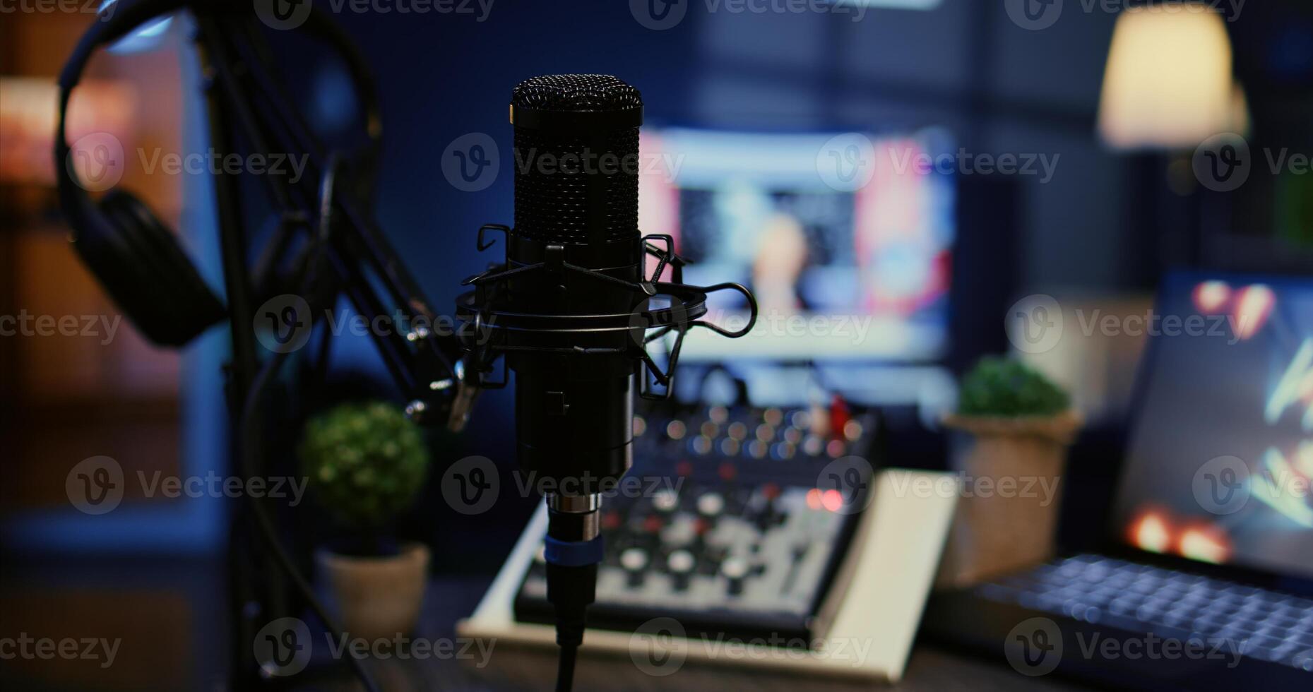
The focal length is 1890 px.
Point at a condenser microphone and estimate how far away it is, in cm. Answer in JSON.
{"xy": [592, 241], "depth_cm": 74.5}
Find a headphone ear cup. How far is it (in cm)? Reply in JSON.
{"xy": [146, 271], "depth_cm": 87.8}
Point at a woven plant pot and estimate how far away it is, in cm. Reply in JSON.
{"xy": [1002, 508], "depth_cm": 117.0}
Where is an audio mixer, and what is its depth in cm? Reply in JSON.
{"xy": [726, 520], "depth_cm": 111.6}
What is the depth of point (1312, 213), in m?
1.626
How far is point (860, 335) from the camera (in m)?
1.325
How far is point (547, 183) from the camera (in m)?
0.744
